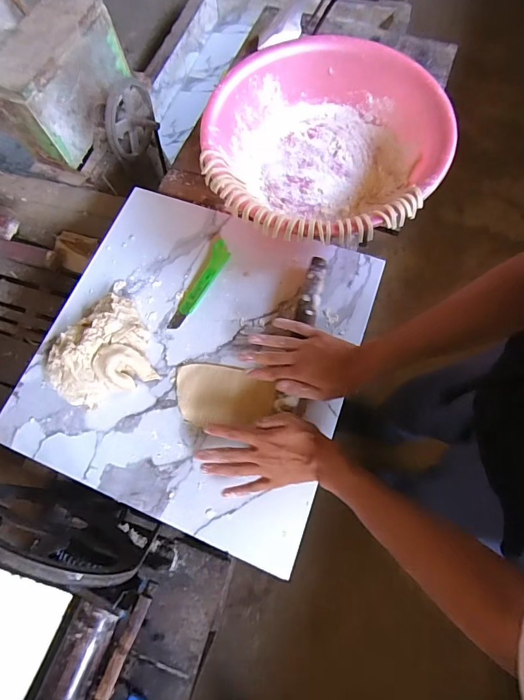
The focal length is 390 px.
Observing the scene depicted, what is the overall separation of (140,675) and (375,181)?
3.117 ft

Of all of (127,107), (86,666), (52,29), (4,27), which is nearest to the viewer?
(86,666)

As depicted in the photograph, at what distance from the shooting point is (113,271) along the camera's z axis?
2.233 feet

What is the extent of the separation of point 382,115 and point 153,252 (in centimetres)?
51.9

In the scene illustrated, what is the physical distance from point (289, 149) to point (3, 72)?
0.630m

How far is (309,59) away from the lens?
2.206 feet

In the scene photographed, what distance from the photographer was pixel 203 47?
1874 millimetres

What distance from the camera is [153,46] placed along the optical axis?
196.8 centimetres

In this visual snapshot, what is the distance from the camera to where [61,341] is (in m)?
0.604

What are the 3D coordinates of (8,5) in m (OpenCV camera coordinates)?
(-0.973, -1.315, 1.315)

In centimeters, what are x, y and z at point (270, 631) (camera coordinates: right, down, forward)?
(2.7, 86.9, 134.6)

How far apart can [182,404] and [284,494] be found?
195 mm

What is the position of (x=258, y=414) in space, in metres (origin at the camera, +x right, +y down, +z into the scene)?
(-0.006, 0.093, 0.602)

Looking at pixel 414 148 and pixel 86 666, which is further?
pixel 414 148

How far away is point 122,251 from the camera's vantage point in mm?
690

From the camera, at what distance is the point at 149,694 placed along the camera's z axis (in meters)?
0.717

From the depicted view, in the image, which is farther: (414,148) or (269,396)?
(414,148)

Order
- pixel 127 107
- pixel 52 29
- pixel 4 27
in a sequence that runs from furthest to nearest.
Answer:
1. pixel 4 27
2. pixel 127 107
3. pixel 52 29

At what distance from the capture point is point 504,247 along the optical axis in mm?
1574

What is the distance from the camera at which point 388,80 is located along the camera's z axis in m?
0.662

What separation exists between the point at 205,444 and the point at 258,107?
2.055ft

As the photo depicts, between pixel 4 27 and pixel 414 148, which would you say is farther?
pixel 4 27

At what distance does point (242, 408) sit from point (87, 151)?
32.18 inches
